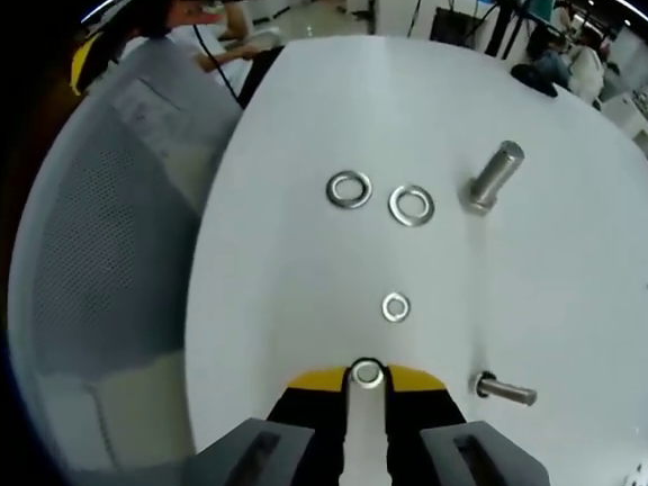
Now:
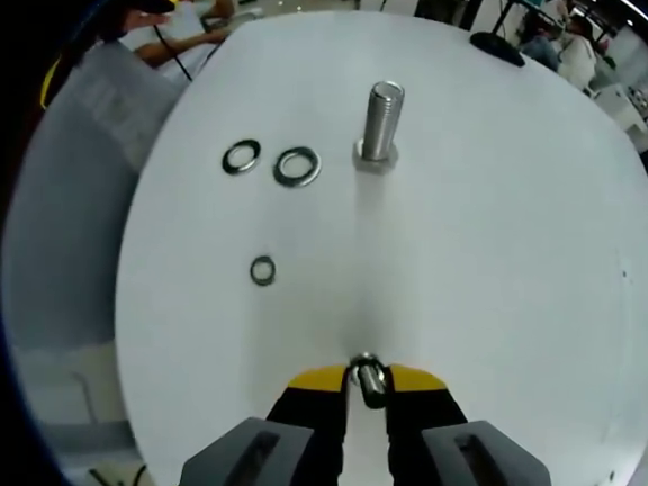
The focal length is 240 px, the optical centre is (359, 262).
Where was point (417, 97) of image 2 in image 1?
[491, 139]
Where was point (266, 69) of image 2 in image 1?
[341, 94]
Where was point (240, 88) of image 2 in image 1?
[319, 112]
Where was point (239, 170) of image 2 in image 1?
[348, 203]
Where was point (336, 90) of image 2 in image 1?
[424, 127]
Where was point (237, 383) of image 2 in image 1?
[365, 418]
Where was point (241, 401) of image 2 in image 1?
[367, 435]
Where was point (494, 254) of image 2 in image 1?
[562, 282]
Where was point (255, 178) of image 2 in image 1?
[370, 213]
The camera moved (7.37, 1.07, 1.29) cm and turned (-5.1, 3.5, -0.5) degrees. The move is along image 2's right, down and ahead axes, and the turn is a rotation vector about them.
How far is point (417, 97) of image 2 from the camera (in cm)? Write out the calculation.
In image 1: (491, 139)
Lens distortion: too large to triangulate
Depth ≈ 18.6 cm
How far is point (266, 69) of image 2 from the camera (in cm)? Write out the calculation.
In image 1: (341, 94)
Lens distortion: too large to triangulate
Depth ≈ 18.9 cm
